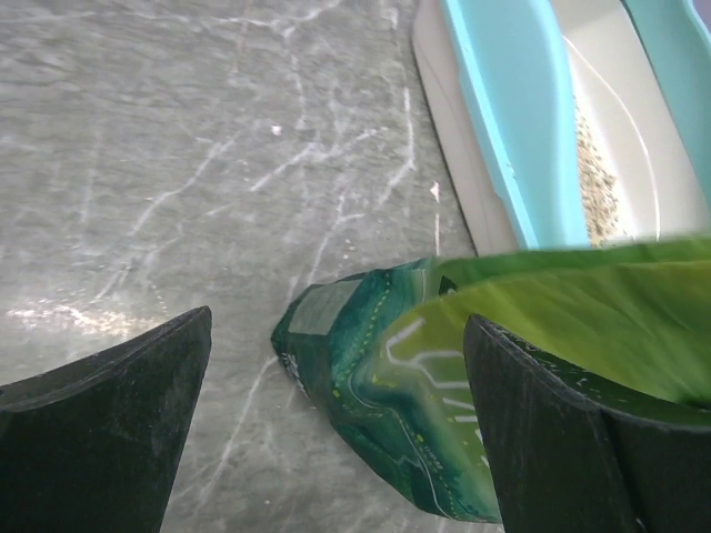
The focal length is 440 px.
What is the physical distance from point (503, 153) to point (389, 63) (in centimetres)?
19.0

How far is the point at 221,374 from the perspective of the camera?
0.332 meters

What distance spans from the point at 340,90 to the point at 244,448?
13.77 inches

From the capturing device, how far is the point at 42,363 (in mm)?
287

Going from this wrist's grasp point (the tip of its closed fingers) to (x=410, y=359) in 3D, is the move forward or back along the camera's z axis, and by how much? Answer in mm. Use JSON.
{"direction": "forward", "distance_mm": 69}

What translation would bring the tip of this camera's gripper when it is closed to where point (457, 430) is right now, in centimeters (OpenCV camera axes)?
(5.9, 6.5, 7.4)

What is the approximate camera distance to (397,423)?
0.244 meters

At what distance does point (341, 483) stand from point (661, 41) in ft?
2.009

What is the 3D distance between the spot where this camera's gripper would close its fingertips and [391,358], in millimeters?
84

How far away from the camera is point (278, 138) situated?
0.405 meters

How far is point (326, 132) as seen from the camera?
0.429m

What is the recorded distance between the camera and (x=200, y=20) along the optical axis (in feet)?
1.323

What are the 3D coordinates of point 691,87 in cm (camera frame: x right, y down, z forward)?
(39.1, -21.1, 49.9)

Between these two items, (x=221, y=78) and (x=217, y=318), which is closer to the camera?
(x=217, y=318)

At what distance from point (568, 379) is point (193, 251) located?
1.024 ft

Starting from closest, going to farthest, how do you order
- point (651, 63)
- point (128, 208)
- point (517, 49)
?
point (128, 208), point (517, 49), point (651, 63)

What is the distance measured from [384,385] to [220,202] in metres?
0.221

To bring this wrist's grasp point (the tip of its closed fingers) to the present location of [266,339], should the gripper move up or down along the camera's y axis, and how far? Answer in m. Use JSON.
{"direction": "down", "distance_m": 0.039}

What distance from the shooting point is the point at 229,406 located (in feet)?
1.076

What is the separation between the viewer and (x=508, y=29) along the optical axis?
0.373 metres

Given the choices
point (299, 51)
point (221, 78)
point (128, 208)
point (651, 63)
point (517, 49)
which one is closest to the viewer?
point (128, 208)

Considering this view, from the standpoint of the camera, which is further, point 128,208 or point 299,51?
point 299,51

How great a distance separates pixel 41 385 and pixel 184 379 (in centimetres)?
4.7

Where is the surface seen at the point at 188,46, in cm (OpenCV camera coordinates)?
(-15.1, -20.3, 39.1)

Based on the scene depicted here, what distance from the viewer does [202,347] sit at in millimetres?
142

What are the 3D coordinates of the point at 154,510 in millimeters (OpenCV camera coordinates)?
(-50, 61, 109)

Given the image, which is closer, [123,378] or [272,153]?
[123,378]
